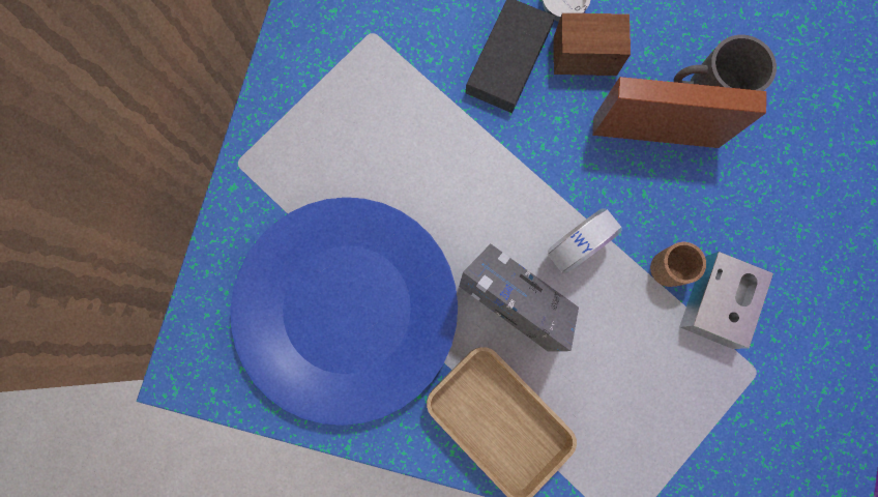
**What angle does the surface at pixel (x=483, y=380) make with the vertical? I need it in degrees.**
90 deg

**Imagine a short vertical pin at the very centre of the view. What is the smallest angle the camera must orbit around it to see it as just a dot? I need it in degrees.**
10 deg

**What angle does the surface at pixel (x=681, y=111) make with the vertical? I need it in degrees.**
0 deg

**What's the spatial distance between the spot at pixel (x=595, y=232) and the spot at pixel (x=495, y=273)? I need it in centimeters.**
11.8 cm

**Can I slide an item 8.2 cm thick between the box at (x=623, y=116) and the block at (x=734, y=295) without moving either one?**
yes

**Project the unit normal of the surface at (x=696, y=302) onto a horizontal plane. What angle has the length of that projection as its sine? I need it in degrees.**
89 deg

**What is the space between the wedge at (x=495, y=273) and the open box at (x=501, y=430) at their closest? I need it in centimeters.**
4.0 cm

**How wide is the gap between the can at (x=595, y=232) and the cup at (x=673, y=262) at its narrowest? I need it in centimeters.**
5.5 cm

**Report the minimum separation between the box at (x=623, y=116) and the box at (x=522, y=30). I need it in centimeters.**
9.6 cm

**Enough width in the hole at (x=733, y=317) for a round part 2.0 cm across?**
no

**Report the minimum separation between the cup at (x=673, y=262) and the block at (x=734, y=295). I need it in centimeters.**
1.1 cm

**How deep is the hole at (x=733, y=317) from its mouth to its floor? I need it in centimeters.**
1.5 cm

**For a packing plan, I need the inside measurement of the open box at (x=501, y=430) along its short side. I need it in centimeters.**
9.2 cm

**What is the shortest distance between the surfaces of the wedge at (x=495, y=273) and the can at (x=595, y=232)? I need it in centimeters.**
2.7 cm

